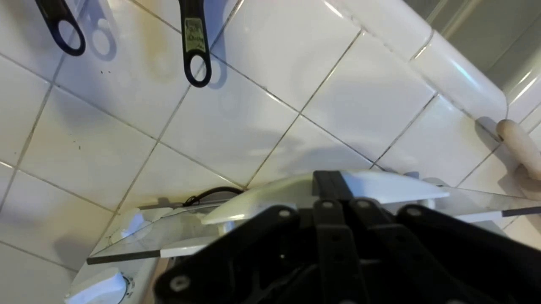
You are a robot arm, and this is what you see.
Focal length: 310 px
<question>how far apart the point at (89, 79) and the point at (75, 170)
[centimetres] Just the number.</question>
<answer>10.8</answer>
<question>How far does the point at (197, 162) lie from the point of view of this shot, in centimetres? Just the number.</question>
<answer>35.1</answer>
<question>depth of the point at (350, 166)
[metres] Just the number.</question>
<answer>0.366</answer>
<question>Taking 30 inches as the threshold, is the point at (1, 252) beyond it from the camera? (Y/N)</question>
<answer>N</answer>
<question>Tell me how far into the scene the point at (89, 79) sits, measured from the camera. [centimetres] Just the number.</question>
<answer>30.6</answer>
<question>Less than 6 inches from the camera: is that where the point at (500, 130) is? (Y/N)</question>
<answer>N</answer>
